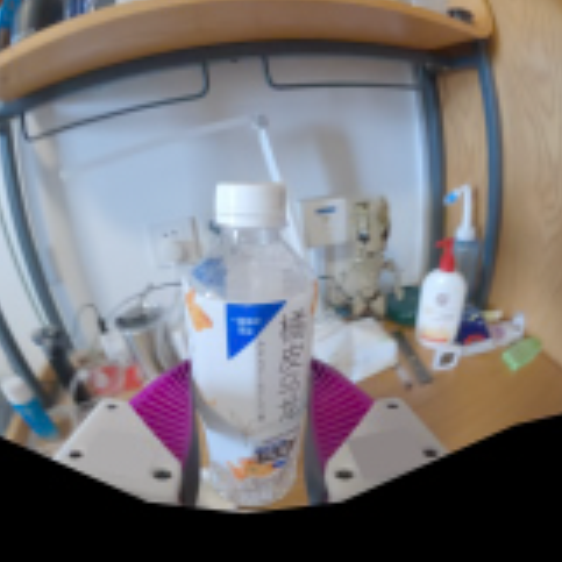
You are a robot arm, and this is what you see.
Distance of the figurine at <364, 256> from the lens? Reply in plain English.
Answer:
Roughly 0.463 m.
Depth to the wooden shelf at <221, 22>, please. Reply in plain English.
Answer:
The depth is 0.240 m.
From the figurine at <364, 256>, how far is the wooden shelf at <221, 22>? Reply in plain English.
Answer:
Close to 0.382 m.
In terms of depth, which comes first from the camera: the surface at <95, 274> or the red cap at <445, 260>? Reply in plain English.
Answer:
The closer one is the red cap at <445, 260>.
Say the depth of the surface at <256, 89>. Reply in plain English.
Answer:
I'd estimate 0.448 m.
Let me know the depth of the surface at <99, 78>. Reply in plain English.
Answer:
About 0.281 m.
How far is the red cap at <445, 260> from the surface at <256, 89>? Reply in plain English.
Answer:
About 0.418 m apart.
